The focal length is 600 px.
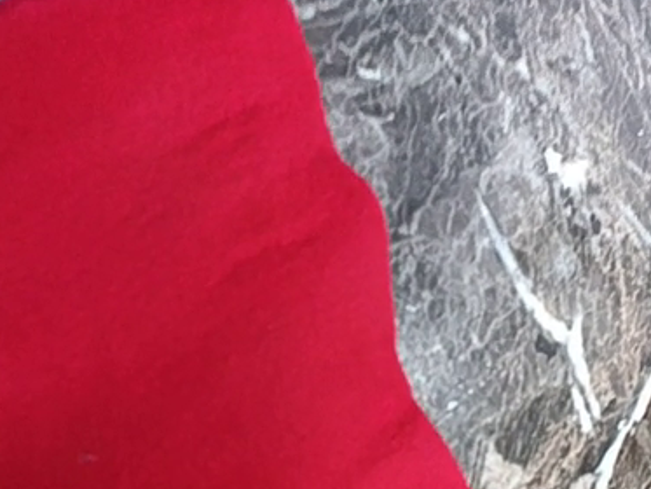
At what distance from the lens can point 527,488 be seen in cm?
13.1

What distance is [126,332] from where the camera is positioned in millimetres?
82

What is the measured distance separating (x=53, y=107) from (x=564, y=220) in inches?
4.76

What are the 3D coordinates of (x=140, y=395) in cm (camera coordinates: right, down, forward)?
(-2.7, 2.2, 8.3)

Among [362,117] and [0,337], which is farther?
[362,117]

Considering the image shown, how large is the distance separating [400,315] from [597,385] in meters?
0.07

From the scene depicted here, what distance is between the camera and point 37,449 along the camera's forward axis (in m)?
0.07

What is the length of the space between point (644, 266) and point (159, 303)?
0.15 meters

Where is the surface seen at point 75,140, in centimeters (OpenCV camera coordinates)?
(-3.6, -1.6, 8.1)

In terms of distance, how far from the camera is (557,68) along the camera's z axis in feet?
0.51

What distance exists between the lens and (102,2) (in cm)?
8.6

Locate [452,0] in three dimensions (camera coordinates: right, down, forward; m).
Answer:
(0.031, -0.059, 0.136)

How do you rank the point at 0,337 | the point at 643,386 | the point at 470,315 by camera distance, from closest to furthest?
the point at 0,337 < the point at 470,315 < the point at 643,386

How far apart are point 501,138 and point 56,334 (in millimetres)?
106

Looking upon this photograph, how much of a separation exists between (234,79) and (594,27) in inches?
5.17

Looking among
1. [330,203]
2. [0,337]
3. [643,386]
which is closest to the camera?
[0,337]

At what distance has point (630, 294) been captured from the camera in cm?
16.0

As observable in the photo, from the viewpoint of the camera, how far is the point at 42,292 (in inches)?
3.04

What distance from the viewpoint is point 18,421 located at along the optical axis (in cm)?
7.4

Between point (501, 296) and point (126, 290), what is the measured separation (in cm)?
8.4

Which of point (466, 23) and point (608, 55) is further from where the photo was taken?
point (608, 55)

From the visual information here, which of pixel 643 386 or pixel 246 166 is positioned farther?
pixel 643 386

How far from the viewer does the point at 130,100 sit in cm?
8.5
